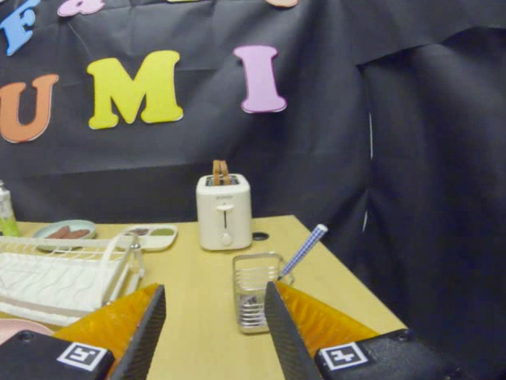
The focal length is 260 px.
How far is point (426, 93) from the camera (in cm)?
53.2
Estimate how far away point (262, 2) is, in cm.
80.8
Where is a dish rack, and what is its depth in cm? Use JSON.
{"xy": [44, 280], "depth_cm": 40.8}
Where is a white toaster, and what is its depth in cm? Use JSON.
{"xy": [223, 200], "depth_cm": 56.1}
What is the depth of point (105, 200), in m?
0.890
